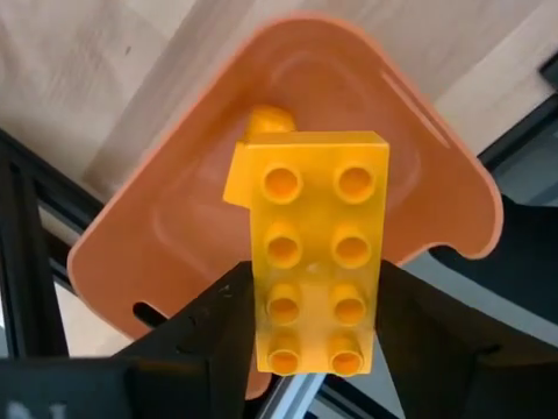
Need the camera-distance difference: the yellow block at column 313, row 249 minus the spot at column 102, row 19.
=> -12.9 centimetres
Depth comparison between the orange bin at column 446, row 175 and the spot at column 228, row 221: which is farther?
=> The spot at column 228, row 221
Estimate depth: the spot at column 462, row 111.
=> 23.3 centimetres
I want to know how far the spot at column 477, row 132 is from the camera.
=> 23.8 centimetres
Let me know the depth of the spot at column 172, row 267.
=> 27.2 centimetres
